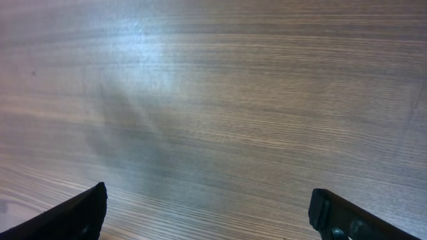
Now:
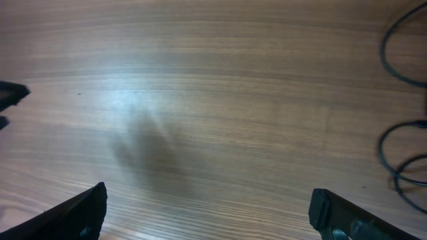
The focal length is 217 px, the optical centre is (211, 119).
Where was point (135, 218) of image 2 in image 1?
[135, 222]
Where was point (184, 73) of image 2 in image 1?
[166, 34]
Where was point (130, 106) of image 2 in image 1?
[100, 89]
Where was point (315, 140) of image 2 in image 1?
[382, 141]
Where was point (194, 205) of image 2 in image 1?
[201, 215]
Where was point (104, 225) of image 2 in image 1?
[104, 225]
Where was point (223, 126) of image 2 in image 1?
[232, 117]
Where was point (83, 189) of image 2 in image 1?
[73, 189]
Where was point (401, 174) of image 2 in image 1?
out of view
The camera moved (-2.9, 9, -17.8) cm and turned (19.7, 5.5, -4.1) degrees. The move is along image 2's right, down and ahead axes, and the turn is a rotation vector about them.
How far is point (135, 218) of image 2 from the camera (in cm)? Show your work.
In image 1: (135, 222)
Lens distortion: small
Corrected for the turn = (135, 222) rotated by (-19.7, -5.5, 4.1) degrees = (72, 336)
Disparity in y = 336 - 218 = 118 px
Pixels from centre = 336 - 119 = 217 px
Depth = (focal length * move down - pixels from centre * move ahead) / disparity = (217 * 9 - 217 * (-17.8)) / 118 = (1953 - (-3862.6)) / 118 = 5815.6 / 118 = 49.3 cm
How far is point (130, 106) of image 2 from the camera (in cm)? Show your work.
In image 1: (100, 89)
Lens distortion: small
Corrected for the turn = (100, 89) rotated by (-19.7, -5.5, 4.1) degrees = (71, 156)
Disparity in x = 71 - 130 = -59 px
Pixels from centre = 71 - 211 = -140 px
Depth = (focal length * move right - pixels from centre * move ahead) / disparity = (217 * (-2.9) - (-140) * (-17.8)) / (-59) = (-629.3 - 2492) / (-59) = -3121.3 / (-59) = 52.9 cm
